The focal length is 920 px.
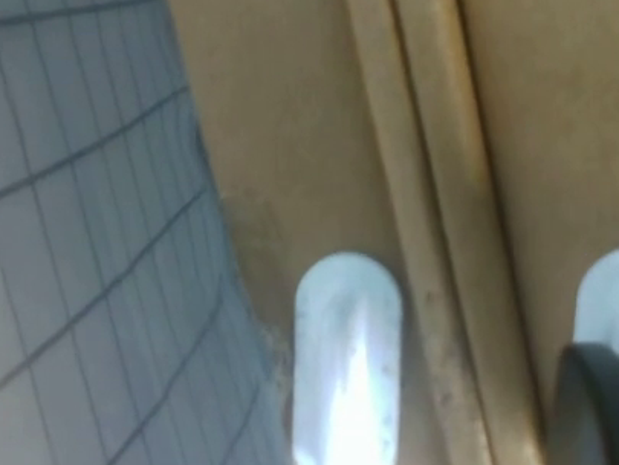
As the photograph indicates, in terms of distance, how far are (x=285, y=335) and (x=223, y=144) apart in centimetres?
3.1

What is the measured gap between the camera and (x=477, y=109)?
0.125 m

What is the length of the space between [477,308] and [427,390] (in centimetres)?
1.6

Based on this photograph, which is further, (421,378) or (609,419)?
(421,378)

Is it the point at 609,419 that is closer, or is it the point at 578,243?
the point at 609,419

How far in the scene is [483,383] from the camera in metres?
0.135

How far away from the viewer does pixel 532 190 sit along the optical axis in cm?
12.5

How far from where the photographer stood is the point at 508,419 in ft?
0.442

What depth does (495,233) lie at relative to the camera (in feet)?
0.419

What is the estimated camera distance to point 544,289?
0.128 m

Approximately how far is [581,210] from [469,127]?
18 millimetres

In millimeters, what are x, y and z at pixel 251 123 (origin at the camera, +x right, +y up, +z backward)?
(-8, 16, -134)

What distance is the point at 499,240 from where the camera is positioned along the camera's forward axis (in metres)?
0.128

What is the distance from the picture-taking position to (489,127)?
124 mm

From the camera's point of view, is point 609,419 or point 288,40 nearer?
point 609,419

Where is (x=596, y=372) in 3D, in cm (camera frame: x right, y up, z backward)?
(3.2, -1.6, -10.4)

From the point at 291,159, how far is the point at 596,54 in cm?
4.4

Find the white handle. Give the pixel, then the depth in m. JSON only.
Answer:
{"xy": [343, 375], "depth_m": 0.136}
